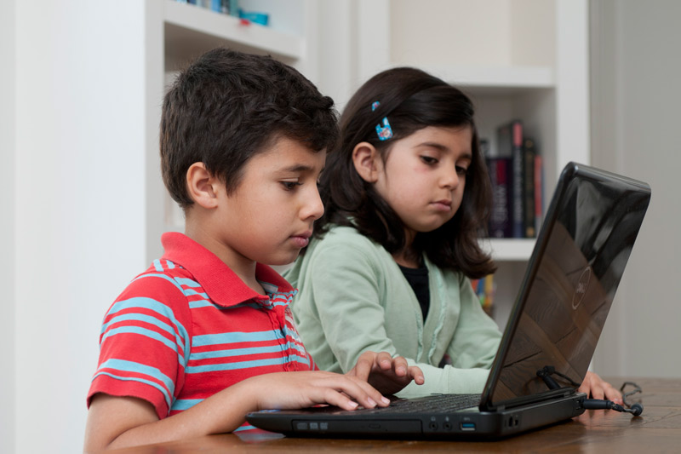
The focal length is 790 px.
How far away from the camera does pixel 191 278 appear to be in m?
0.94

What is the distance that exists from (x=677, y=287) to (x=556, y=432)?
6.69 ft

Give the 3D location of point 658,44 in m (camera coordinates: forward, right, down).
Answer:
(2.63, 1.06, -0.61)

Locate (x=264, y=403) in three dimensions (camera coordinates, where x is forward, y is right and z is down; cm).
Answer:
(79, -8, 18)

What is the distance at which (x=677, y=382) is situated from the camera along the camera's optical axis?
144 cm

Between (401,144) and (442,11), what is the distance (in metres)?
1.16

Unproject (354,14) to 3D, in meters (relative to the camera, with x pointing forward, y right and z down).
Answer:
(2.21, 0.04, -0.59)

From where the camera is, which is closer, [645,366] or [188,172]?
[188,172]

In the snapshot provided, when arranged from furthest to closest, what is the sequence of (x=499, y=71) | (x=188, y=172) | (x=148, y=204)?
(x=499, y=71) > (x=148, y=204) > (x=188, y=172)

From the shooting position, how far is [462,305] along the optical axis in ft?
5.38

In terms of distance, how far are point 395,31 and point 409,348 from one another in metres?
1.31

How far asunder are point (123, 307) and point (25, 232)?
926 mm

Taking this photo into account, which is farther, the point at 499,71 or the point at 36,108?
the point at 499,71

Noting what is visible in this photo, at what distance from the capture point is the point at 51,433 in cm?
162

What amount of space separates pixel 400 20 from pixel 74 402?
1531mm

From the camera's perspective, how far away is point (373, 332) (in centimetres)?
128

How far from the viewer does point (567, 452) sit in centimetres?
64

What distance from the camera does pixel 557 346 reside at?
801mm

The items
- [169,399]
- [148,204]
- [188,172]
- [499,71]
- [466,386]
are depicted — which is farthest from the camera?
[499,71]

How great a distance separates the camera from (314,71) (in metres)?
2.02

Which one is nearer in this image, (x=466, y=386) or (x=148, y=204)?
(x=466, y=386)

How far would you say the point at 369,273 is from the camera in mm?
1385

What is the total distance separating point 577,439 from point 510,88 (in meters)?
1.71
